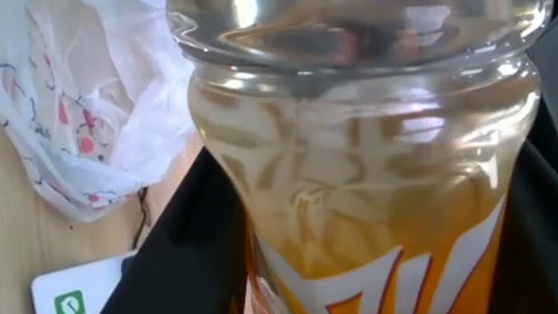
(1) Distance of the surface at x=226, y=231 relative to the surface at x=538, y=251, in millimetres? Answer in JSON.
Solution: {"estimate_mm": 54}
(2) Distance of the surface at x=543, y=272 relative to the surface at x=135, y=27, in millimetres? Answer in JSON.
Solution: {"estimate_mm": 583}
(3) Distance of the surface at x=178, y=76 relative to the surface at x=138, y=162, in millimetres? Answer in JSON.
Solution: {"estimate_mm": 116}
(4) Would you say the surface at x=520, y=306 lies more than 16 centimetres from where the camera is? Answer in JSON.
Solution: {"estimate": false}
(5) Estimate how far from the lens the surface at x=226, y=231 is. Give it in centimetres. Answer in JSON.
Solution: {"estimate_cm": 8.7}
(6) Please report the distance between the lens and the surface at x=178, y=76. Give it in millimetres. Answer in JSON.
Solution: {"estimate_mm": 570}
